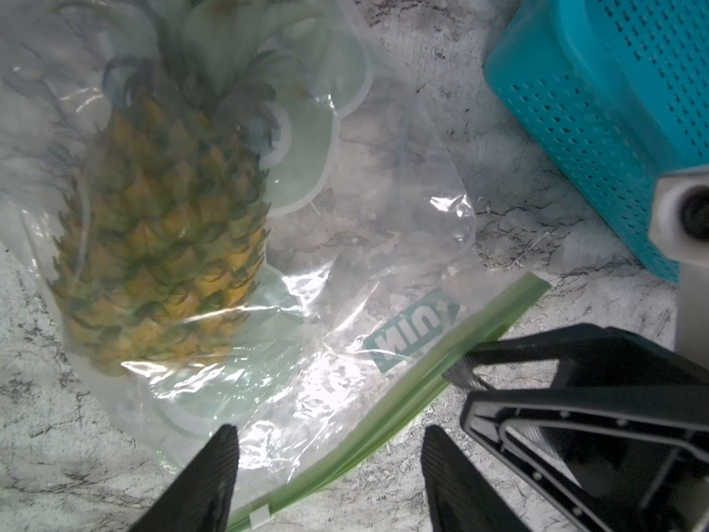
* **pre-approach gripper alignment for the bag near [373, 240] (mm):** 39 to the right, then 1 up
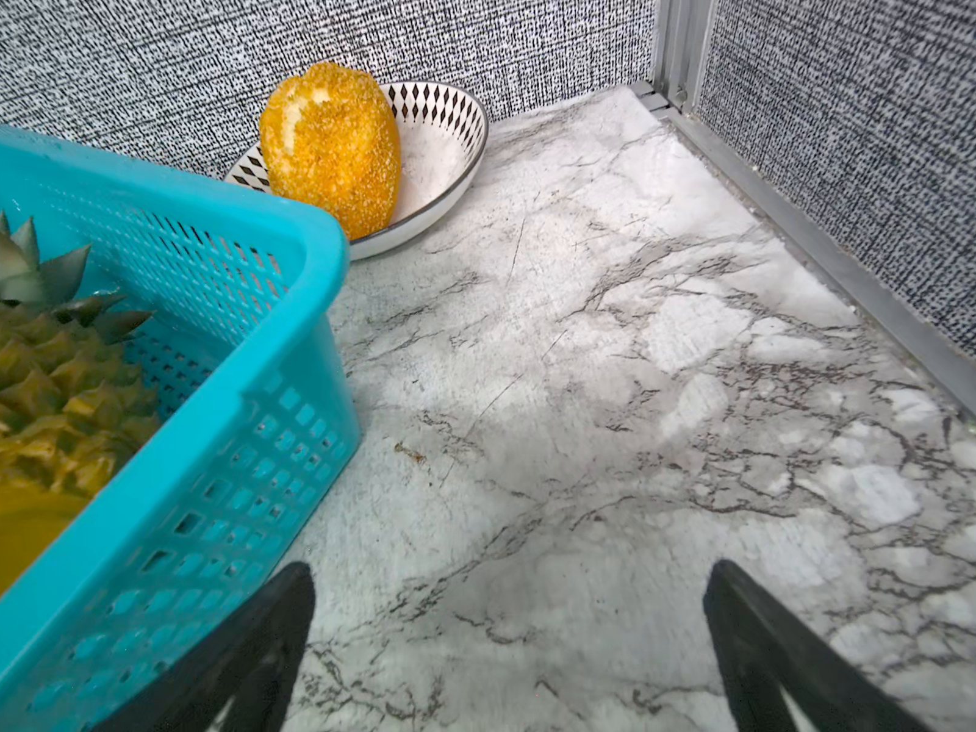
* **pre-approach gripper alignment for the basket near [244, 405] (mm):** 67 to the left, then 32 up
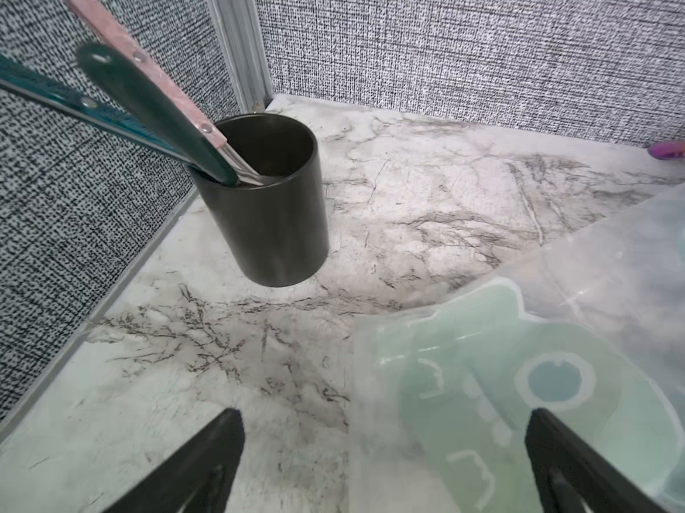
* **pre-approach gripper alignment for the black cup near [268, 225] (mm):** 71 to the left, then 19 up
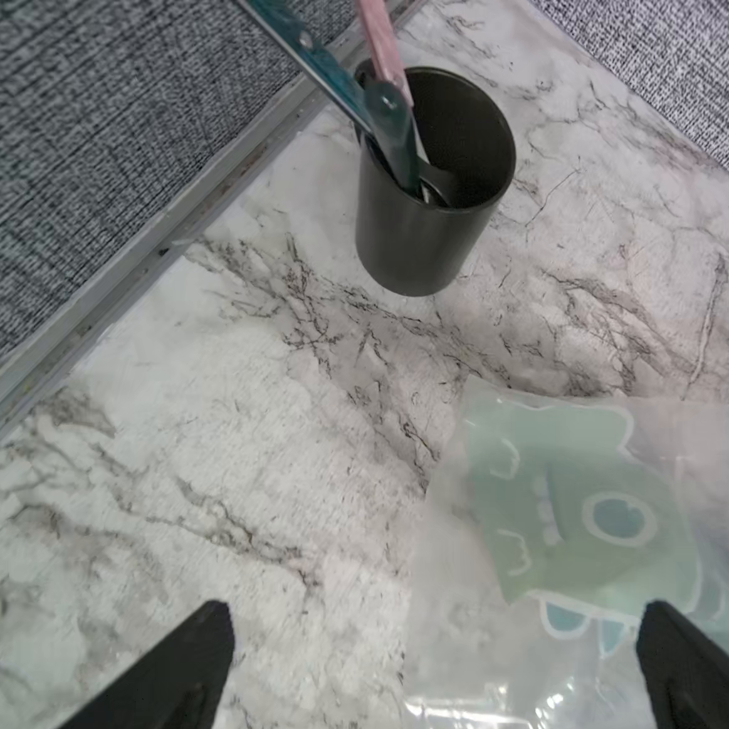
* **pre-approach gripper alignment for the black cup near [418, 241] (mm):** 5 to the left, then 49 up
